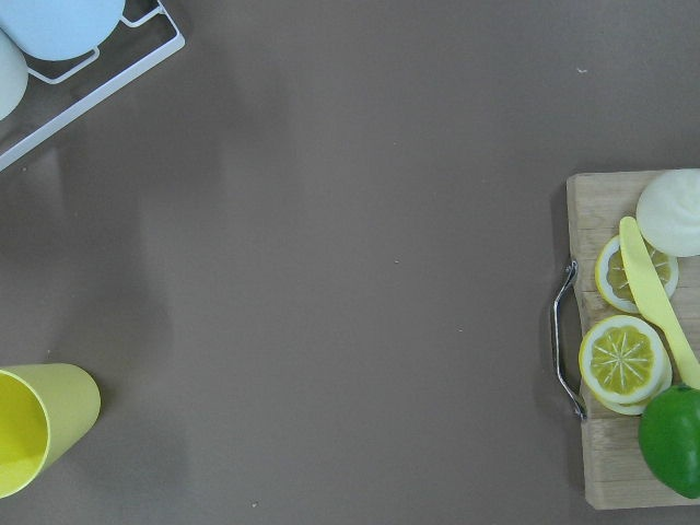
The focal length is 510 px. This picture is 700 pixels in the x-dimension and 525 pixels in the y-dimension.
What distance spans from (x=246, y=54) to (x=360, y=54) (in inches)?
3.35

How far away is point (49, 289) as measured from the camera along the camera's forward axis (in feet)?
1.228

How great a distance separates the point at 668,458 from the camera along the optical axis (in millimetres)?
314

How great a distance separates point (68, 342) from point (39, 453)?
0.077m

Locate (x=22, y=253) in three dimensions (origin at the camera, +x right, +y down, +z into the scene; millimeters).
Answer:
(-243, -9, 375)

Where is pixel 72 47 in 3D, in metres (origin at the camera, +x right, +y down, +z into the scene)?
(-0.163, -0.128, 0.297)

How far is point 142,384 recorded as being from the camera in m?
0.371

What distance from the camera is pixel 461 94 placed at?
0.379 meters

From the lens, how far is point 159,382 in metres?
0.371

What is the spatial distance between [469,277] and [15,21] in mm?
320

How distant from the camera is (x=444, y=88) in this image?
1.245 ft

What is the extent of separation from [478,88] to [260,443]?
0.307 m

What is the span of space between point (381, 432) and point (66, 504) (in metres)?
0.235

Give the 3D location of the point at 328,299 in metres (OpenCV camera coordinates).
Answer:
(-0.016, 0.025, 0.373)

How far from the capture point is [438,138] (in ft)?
1.241

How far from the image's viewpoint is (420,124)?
0.379 meters

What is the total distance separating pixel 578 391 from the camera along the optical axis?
36.8 centimetres

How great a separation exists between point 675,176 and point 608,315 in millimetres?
102
